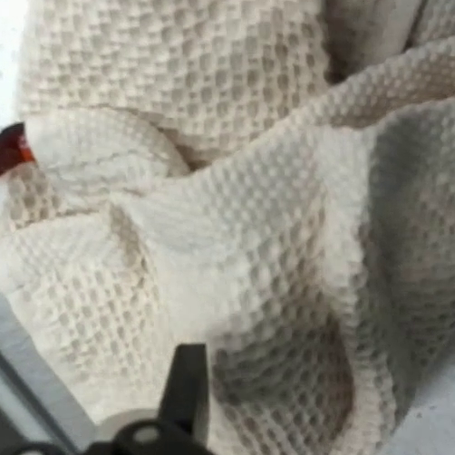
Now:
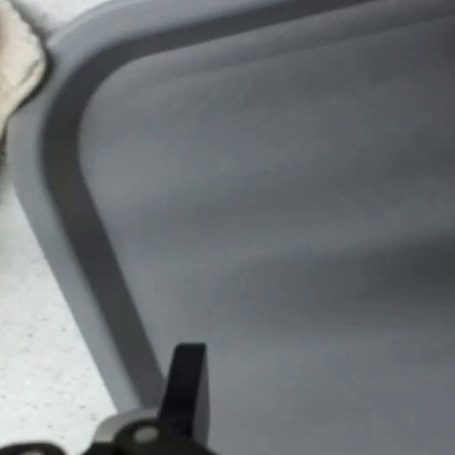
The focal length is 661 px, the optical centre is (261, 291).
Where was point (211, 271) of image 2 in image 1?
out of view
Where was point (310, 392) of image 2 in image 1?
out of view
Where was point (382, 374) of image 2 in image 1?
out of view
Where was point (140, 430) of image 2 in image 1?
on the gripper
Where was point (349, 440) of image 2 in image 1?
out of view
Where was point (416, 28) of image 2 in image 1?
out of view
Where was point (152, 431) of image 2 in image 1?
on the gripper
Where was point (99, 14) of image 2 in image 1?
out of view
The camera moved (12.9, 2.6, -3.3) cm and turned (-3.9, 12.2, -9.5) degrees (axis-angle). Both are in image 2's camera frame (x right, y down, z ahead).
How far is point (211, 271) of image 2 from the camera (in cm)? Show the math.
In image 1: out of view, so can't triangulate
Depth by eye: about 26.4 cm
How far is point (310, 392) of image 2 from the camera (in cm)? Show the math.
In image 1: out of view, so can't triangulate
Depth by eye: about 29.9 cm
